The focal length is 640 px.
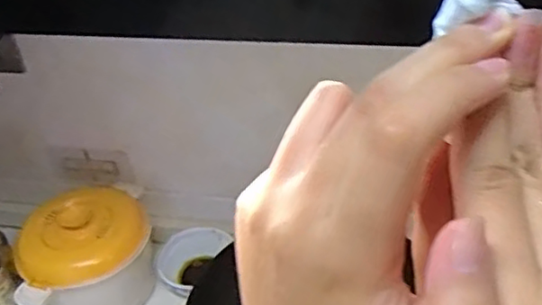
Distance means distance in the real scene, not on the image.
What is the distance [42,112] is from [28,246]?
222 millimetres

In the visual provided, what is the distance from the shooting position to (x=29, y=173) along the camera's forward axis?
115.2 cm

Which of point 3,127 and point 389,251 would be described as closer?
point 389,251

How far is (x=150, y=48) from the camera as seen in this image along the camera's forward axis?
946 millimetres

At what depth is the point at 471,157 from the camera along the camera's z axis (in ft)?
0.600

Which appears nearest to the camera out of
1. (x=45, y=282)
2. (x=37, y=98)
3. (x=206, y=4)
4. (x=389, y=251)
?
(x=389, y=251)

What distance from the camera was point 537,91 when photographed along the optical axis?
19.5 centimetres

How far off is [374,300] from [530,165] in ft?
0.204

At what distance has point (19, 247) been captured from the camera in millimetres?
947

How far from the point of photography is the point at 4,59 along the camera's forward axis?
948mm

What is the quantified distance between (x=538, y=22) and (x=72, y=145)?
99.1 centimetres

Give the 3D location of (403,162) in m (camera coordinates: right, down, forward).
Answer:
(0.034, 0.003, 0.164)

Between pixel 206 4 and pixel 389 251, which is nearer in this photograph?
pixel 389 251

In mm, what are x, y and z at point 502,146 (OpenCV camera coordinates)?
(68, -2, 184)

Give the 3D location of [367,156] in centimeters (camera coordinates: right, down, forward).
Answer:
(2.6, 0.1, 16.8)

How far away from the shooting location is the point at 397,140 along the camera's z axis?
163 millimetres

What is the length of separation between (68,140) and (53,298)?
0.278 m

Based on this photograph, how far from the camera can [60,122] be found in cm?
105.9

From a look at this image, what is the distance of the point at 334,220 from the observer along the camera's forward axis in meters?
0.178

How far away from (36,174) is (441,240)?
1088 mm

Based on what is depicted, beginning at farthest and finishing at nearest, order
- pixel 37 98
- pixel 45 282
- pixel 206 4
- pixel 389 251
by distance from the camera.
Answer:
pixel 37 98 → pixel 45 282 → pixel 206 4 → pixel 389 251
